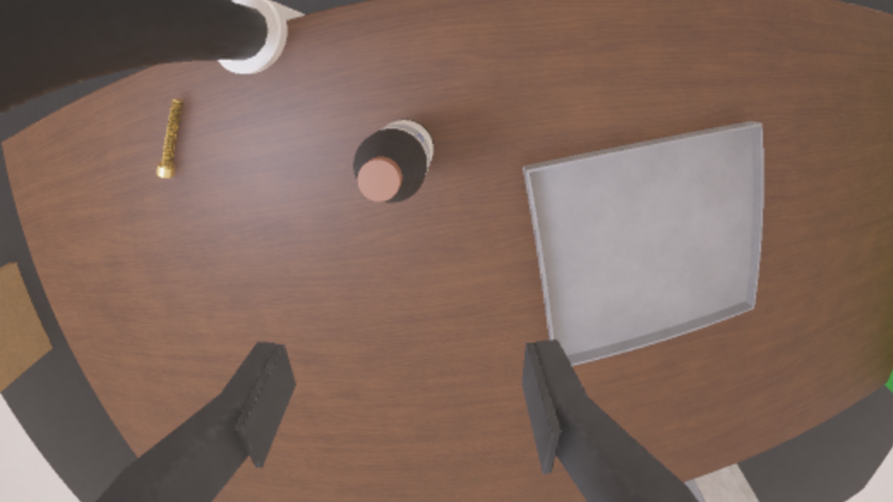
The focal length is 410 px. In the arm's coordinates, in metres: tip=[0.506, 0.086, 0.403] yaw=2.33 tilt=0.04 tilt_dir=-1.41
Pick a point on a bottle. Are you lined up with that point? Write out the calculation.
Bottle: at (401, 153)
Where the gripper would land: (442, 159)
Offset right in the image ≈ -0.026 m
Offset up in the image ≈ 0.030 m
Image right, in the arm's axes = (cos(yaw), sin(yaw)) = (cos(2.33), sin(2.33)) = (-0.688, 0.725)
Image up, in the arm's axes = (-sin(yaw), cos(yaw)) = (-0.725, -0.688)
Move = offset right * image right + offset up * image up = -0.026 * (-0.688, 0.725) + 0.030 * (-0.725, -0.688) = (-0.004, -0.039) m
Target = tip + move = (0.506, 0.086) + (-0.004, -0.039) = (0.502, 0.047) m
Length of the move = sqrt((-0.004)^2 + (-0.039)^2) = 0.039 m
Lined up (within 0.02 m)? 0.039 >= 0.02, so no
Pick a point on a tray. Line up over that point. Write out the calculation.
Tray: at (648, 239)
Where the gripper would land: (442, 159)
Offset right in the image ≈ 0.250 m
Offset up in the image ≈ -0.098 m
Image right, in the arm's axes = (cos(yaw), sin(yaw)) = (cos(2.33), sin(2.33)) = (-0.688, 0.725)
Image up, in the arm's axes = (-sin(yaw), cos(yaw)) = (-0.725, -0.688)
Move = offset right * image right + offset up * image up = 0.250 * (-0.688, 0.725) + (-0.098) * (-0.725, -0.688) = (-0.101, 0.249) m
Target = tip + move = (0.506, 0.086) + (-0.101, 0.249) = (0.405, 0.335) m
Length of the move = sqrt((-0.101)^2 + 0.249^2) = 0.269 m
Lined up before moving (within 0.02 m)? 0.269 >= 0.02, so no
